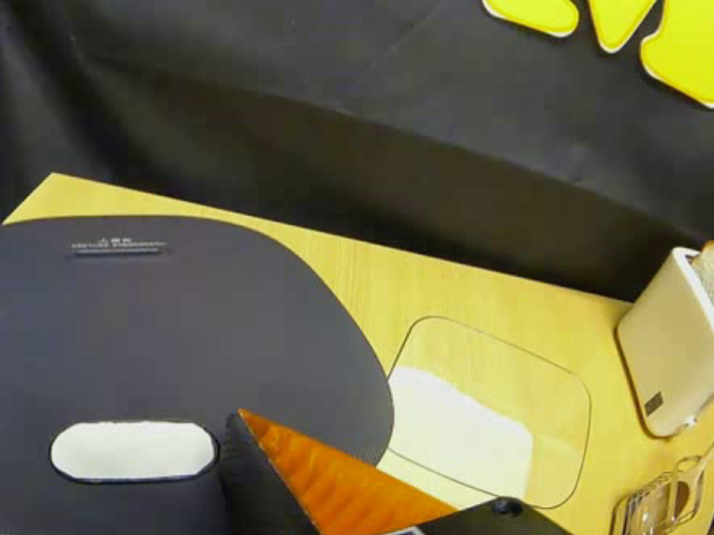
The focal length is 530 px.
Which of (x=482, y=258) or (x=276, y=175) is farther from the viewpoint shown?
(x=482, y=258)

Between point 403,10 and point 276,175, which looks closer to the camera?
point 403,10

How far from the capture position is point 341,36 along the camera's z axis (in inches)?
19.41

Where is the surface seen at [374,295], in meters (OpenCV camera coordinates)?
(0.021, 0.036, 0.591)

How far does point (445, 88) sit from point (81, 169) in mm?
514

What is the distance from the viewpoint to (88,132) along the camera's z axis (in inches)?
23.48

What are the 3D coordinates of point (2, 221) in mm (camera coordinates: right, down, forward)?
(-589, -84, 709)

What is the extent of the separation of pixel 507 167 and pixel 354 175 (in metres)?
0.182

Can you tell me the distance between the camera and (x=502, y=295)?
65.9 centimetres

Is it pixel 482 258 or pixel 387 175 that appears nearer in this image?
pixel 387 175

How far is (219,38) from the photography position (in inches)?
19.53

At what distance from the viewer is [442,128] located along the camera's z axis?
540 mm

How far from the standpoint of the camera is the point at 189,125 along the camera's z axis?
0.560m

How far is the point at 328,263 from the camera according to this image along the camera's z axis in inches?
24.21

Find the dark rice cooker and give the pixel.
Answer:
[120,326]

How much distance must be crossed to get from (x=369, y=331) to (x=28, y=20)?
60.9cm

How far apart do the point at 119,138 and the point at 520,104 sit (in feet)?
1.619

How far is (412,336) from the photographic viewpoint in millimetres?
549
